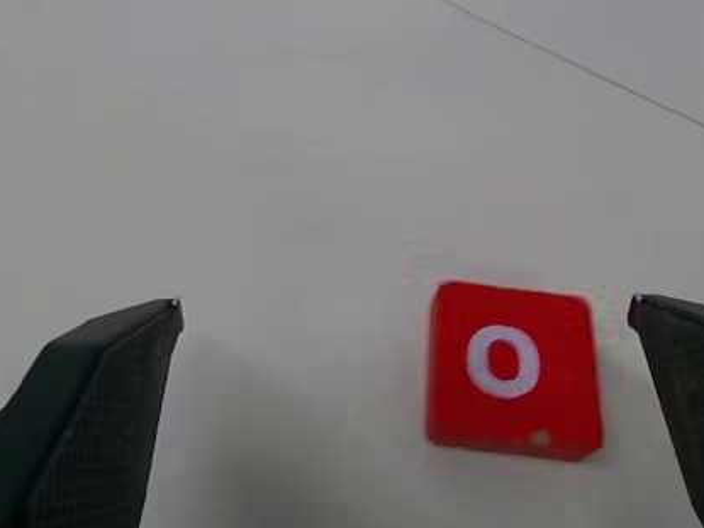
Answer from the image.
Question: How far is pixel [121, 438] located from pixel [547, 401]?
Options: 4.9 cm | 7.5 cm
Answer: 7.5 cm

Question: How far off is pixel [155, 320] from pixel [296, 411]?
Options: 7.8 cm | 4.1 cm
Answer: 4.1 cm

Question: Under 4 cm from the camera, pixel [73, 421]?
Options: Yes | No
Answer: No

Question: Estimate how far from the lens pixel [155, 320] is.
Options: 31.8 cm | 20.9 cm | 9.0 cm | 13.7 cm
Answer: 9.0 cm

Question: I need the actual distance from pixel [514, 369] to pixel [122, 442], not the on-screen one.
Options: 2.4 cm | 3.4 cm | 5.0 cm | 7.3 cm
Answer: 7.3 cm

